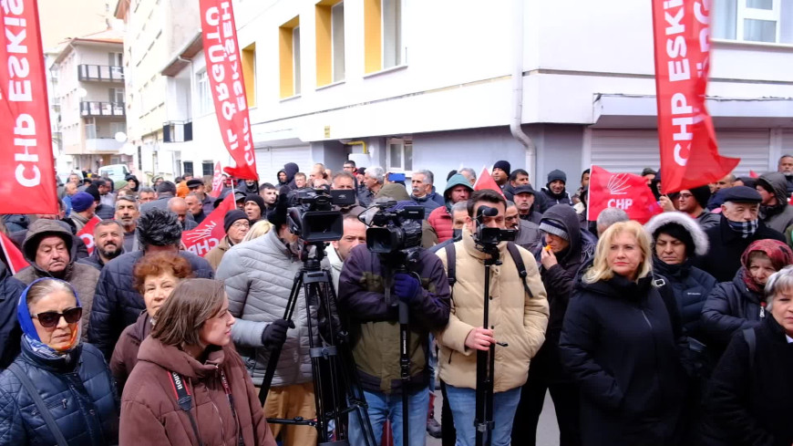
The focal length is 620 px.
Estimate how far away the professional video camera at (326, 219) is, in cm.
310.5
